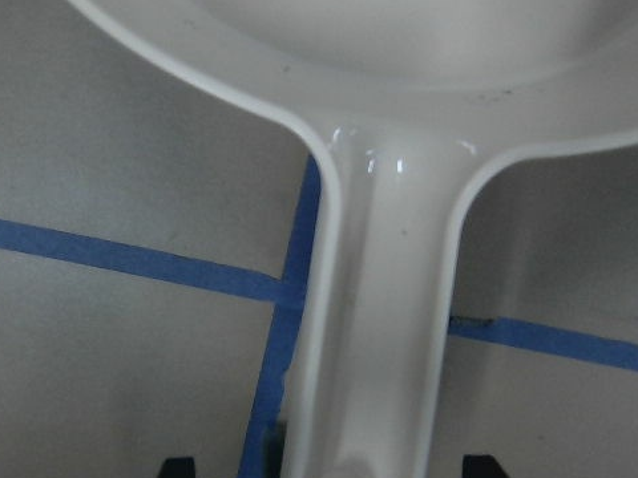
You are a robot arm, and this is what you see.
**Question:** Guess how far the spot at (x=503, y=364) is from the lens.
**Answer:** Roughly 8.5 inches.

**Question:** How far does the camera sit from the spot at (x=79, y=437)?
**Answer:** It's roughly 8.4 inches from the lens.

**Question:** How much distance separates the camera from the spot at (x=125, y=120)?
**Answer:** That's 7.4 inches.

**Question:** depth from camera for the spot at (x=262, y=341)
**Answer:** 8.2 inches, roughly.

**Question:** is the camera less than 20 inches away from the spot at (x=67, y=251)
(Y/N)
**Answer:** Y

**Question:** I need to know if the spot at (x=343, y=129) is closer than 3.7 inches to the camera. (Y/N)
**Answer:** N

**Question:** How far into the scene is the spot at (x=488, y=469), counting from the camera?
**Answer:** That's 5.6 inches.

